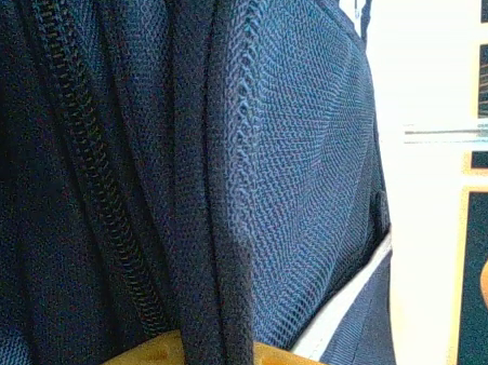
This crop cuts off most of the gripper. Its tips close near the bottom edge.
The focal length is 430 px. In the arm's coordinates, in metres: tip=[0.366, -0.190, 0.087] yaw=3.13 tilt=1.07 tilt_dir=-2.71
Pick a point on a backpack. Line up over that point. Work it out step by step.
Backpack: at (119, 139)
Spot straight below the gripper: (133, 341)
Gap right in the image ≈ -0.013 m
Gap up in the image ≈ 0.048 m
Image right, in the arm's axes = (cos(yaw), sin(yaw)) = (cos(3.13), sin(3.13)) = (-1.000, 0.012)
Image up, in the arm's axes = (-sin(yaw), cos(yaw)) = (-0.012, -1.000)
Move = gap right × image right + gap up × image up = -0.013 × (-1.000, 0.012) + 0.048 × (-0.012, -1.000) = (0.012, -0.048) m
Target = tip + move = (0.366, -0.190) + (0.012, -0.048) = (0.378, -0.238) m
Distance to move = √(0.012² + (-0.048)²) = 0.049 m
Lined up already (within 0.02 m)? 0.049 ≥ 0.02, so no
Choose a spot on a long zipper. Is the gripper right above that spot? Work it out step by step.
Long zipper: at (54, 30)
Spot straight below the gripper: (133, 341)
Gap right in the image ≈ -0.023 m
Gap up in the image ≈ 0.069 m
Image right, in the arm's axes = (cos(yaw), sin(yaw)) = (cos(3.13), sin(3.13)) = (-1.000, 0.012)
Image up, in the arm's axes = (-sin(yaw), cos(yaw)) = (-0.012, -1.000)
Move = gap right × image right + gap up × image up = -0.023 × (-1.000, 0.012) + 0.069 × (-0.012, -1.000) = (0.022, -0.069) m
Target = tip + move = (0.366, -0.190) + (0.022, -0.069) = (0.388, -0.259) m
Distance to move = √(0.022² + (-0.069)²) = 0.072 m
Lined up (within 0.02 m)? 0.072 ≥ 0.02, so no
